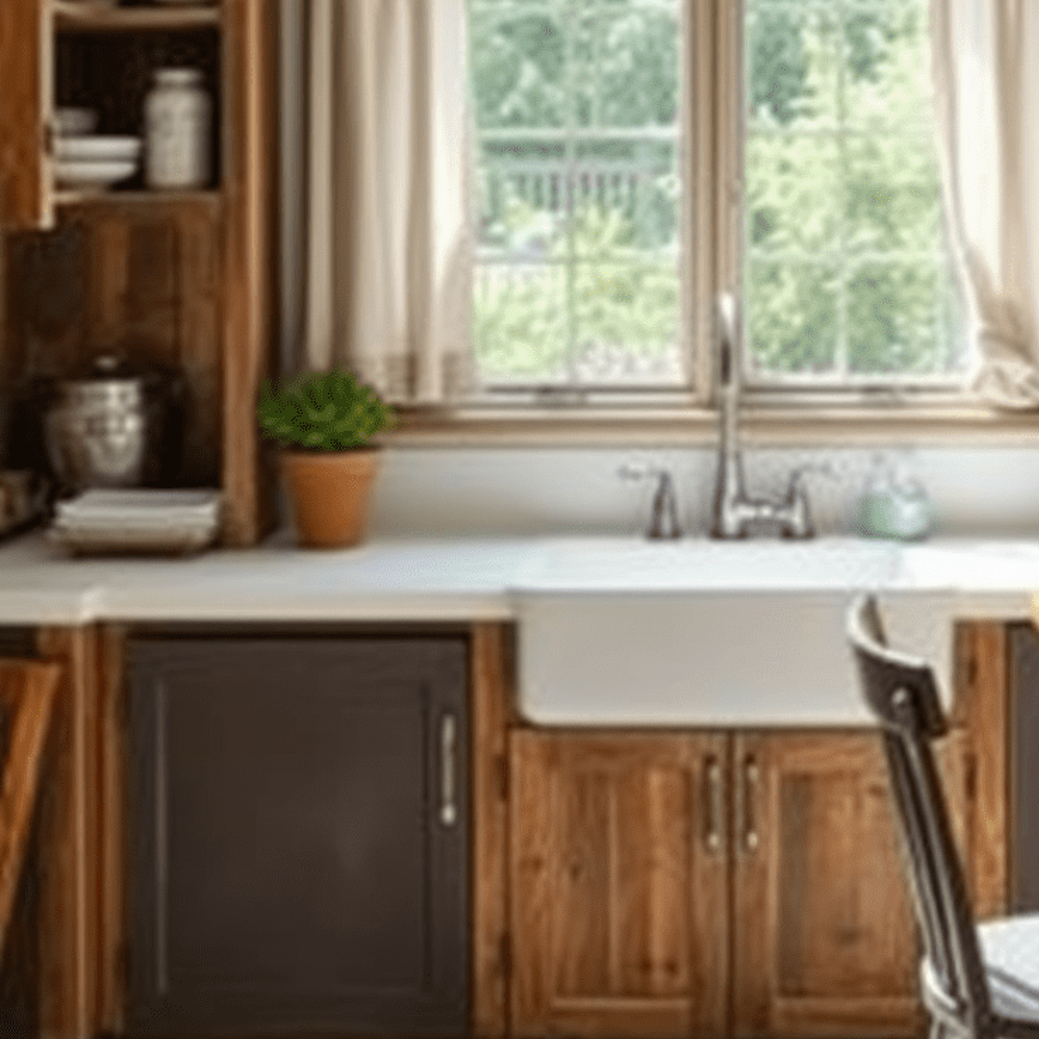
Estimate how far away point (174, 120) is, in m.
4.613
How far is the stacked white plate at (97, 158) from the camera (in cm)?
452.7
